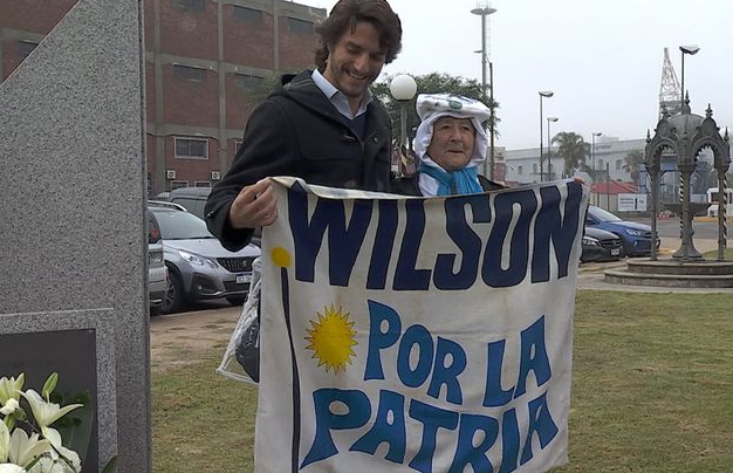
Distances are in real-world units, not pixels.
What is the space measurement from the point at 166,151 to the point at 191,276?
35953mm

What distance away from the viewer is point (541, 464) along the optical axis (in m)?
3.02

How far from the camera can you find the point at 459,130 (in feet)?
9.98

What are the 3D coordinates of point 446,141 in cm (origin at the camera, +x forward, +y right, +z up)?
(302, 28, 34)

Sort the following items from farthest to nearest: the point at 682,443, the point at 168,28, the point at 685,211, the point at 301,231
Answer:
the point at 168,28 > the point at 685,211 > the point at 682,443 > the point at 301,231

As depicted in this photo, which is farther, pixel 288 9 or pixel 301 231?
pixel 288 9

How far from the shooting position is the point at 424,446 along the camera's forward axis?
285 cm

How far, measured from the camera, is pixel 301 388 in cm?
273

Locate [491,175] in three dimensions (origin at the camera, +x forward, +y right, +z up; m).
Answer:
(42.20, 6.11, 3.01)

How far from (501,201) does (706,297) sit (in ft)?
32.6

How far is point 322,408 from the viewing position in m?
2.75

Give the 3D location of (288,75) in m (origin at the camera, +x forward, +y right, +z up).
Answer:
(2.96, -0.27, 0.55)

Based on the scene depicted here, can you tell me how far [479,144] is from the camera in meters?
3.11

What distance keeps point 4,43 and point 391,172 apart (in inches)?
544

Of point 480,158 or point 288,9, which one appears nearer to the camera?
point 480,158

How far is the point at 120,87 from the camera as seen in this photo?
125 inches

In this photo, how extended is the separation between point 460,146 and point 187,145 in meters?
45.6

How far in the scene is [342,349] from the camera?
2.76 m

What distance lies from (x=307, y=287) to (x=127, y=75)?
3.70ft

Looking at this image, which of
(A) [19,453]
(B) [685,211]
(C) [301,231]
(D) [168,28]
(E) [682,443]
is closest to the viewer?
(A) [19,453]

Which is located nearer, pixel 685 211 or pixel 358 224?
pixel 358 224

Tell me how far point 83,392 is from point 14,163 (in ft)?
3.32

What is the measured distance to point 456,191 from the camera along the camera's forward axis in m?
3.05
